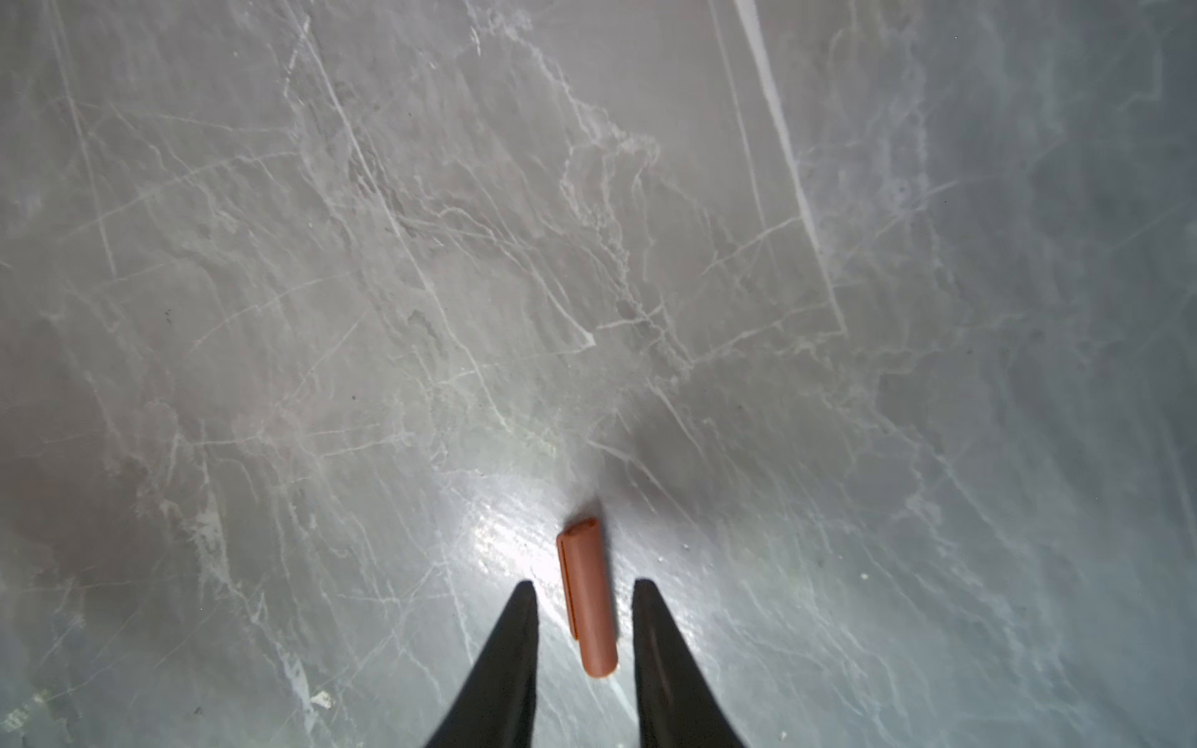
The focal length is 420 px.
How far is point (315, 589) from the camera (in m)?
0.144
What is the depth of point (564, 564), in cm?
12.6
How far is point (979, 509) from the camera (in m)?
0.113
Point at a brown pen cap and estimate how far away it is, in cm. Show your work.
Location: (581, 550)
Edge pixels: (577, 523), (599, 677)
Span in pixels = √((599 − 577)² + (677 − 523)²) = 156 px
Actual span ≈ 4.5 cm
Depth = focal length × actual span ÷ span in pixels = 420 × 4.5 ÷ 156 = 12.1 cm
